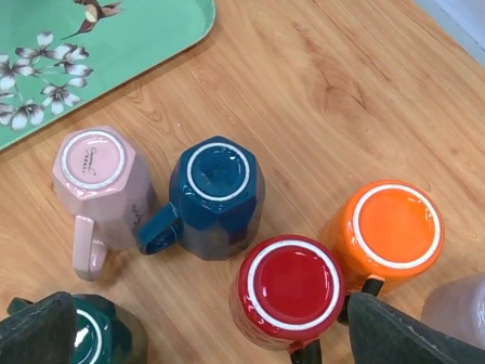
Turn the photo upside down with a half-turn. Is the pink mug at (102,182) then to the left or right of the red mug at (287,288)? Format: JSON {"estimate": "right"}
When the pink mug at (102,182) is pulled away from the red mug at (287,288), which side of the pink mug at (102,182) goes last, right or left? Format: JSON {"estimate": "right"}
